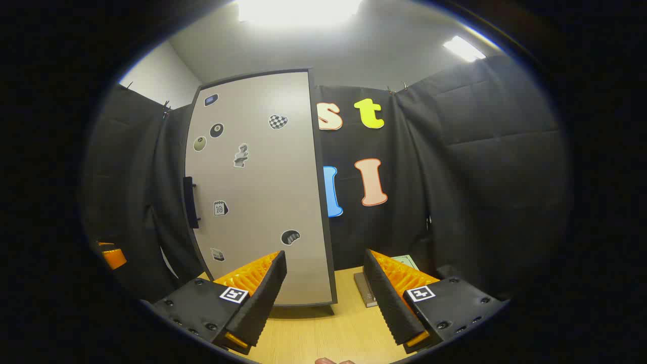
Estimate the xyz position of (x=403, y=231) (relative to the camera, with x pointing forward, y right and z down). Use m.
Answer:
(0.821, 0.457, 0.298)

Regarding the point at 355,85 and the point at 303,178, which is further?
the point at 355,85

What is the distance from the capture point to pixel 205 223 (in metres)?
0.332

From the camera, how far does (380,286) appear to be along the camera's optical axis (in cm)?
8.9

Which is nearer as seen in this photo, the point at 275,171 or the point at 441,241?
the point at 275,171

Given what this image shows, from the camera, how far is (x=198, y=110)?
0.322 meters

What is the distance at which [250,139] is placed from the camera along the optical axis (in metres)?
0.345

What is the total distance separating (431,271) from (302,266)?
2.489 feet

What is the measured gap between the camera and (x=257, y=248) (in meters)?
0.352

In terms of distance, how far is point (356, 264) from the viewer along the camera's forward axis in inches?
39.33

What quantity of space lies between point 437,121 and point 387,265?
91.4cm

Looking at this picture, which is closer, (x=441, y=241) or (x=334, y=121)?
(x=441, y=241)

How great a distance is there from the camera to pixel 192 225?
290mm

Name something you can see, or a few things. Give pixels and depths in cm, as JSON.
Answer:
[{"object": "handle", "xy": [189, 202], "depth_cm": 29.0}]

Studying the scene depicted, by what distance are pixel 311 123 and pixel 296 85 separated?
0.144 m

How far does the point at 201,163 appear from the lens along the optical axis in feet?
1.082

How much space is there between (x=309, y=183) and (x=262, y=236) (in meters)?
0.186

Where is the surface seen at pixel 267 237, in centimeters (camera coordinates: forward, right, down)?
(35.4, -13.6, 14.2)
